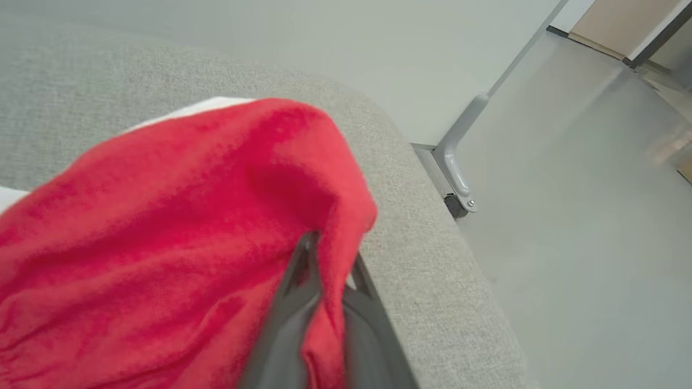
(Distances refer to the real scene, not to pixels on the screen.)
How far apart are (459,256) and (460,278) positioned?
0.065 feet

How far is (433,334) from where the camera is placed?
196mm

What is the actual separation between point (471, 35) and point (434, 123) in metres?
0.20

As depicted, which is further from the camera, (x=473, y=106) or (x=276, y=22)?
(x=473, y=106)

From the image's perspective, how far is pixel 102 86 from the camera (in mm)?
205

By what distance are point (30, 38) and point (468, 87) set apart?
2.457 feet

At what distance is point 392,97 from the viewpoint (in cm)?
74.8

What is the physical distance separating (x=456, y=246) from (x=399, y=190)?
0.06 metres

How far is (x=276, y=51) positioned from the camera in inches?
23.23

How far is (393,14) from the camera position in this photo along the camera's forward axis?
609mm

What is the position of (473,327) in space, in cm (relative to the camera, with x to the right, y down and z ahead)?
(7.4, 7.9, 21.4)

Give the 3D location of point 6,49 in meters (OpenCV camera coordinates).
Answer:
(-0.200, -0.087, 0.193)

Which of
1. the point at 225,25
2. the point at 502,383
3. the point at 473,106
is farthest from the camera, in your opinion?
the point at 473,106

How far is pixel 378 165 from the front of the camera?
0.28 metres

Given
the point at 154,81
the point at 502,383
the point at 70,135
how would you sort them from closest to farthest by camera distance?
the point at 70,135 → the point at 502,383 → the point at 154,81

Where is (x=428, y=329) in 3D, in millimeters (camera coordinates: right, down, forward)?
(45, 74, 197)

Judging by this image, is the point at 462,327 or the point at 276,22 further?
the point at 276,22

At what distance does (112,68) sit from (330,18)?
42.7 cm

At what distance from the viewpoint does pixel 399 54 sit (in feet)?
2.21

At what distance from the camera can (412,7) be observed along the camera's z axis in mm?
610

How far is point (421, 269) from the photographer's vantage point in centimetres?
22.5

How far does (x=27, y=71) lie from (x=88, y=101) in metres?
0.04

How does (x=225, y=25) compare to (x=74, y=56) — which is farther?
(x=225, y=25)
